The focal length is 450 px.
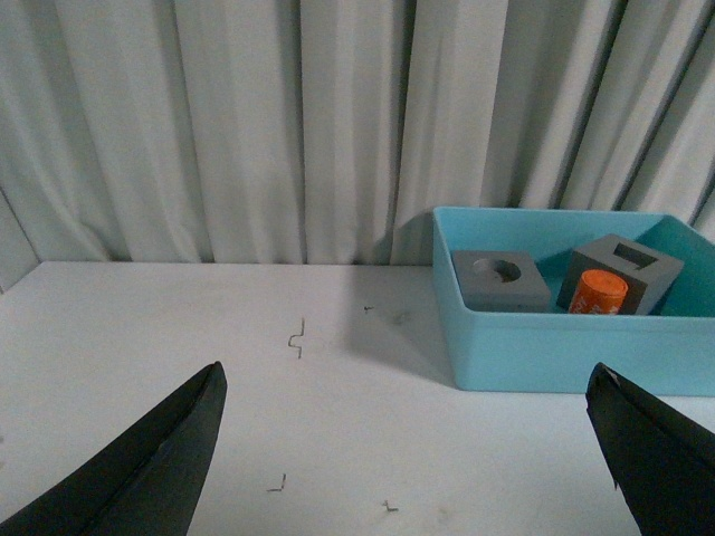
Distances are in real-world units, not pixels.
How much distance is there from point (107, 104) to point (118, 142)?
4.4cm

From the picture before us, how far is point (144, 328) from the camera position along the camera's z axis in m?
0.524

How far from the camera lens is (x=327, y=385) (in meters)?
0.453

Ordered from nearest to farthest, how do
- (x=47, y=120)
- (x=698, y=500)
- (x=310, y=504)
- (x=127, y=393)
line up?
(x=698, y=500)
(x=310, y=504)
(x=127, y=393)
(x=47, y=120)

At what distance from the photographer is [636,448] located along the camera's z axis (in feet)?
0.276

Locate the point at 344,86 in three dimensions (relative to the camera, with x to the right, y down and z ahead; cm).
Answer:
(-1.4, -21.2, 50.2)

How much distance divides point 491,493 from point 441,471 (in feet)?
0.136

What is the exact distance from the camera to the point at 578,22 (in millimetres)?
475

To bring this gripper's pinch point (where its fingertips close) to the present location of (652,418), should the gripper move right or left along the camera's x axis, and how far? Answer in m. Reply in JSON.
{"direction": "right", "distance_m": 0.045}

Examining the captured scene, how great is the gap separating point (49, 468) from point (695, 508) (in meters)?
0.452

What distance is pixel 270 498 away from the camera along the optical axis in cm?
35.1

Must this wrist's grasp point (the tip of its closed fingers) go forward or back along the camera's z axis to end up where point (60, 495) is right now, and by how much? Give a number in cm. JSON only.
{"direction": "back", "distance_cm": 3.9}

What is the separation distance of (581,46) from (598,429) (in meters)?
0.522

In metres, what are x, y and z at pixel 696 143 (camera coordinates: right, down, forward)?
(0.420, -0.162, 0.547)

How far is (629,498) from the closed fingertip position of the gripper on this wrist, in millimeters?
52

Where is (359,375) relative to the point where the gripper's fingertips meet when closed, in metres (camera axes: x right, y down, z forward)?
(-0.007, 0.084, 0.365)

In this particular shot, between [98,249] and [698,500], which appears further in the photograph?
[98,249]

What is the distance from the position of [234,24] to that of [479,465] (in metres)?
0.496

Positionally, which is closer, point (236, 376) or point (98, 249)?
point (236, 376)

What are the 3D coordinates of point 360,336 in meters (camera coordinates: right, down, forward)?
(0.004, 0.072, 0.518)

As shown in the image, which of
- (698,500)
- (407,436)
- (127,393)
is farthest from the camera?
(127,393)

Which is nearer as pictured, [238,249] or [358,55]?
[358,55]

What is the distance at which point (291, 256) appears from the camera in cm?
64.6

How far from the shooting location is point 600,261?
505 mm

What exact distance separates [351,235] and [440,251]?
151 mm

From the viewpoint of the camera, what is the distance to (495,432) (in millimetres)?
406

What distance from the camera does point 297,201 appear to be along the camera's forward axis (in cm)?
59.7
